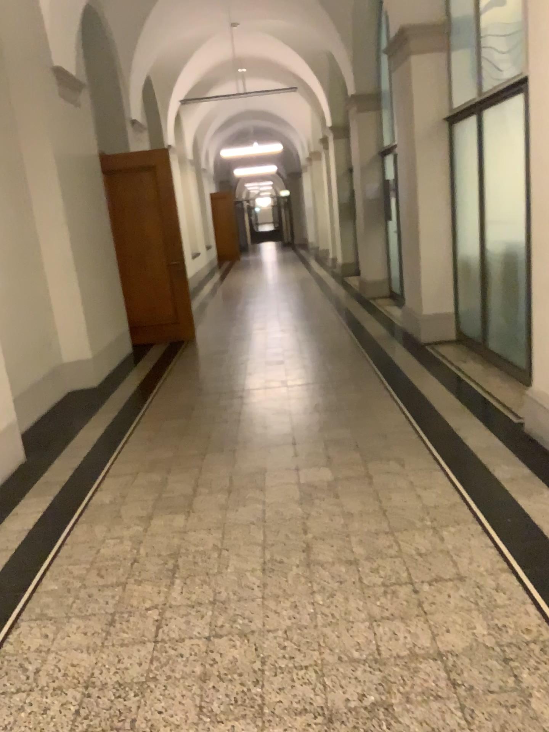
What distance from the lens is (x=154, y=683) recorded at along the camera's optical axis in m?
2.07

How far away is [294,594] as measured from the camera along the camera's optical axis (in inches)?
97.1

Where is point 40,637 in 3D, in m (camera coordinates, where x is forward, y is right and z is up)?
(2.37, -0.91, -1.05)

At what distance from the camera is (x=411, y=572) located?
2531 mm

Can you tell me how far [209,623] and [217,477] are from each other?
1.35m

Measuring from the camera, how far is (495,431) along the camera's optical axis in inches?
152

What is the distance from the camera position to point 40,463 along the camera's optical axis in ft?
13.7

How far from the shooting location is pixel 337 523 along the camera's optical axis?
2.98 metres

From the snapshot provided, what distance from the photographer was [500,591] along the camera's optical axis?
7.73 feet

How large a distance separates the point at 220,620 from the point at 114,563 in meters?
0.72

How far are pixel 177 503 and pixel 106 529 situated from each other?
0.40 meters

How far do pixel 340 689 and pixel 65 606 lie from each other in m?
1.22

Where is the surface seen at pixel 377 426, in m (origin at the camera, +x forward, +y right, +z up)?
(4.24, 0.70, -0.43)

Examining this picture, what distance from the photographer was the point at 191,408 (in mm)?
4945

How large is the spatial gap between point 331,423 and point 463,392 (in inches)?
43.4

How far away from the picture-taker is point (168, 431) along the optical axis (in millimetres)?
4496

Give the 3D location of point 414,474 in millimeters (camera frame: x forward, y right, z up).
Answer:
(3436, 777, -620)

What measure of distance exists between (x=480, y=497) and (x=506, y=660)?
3.71ft
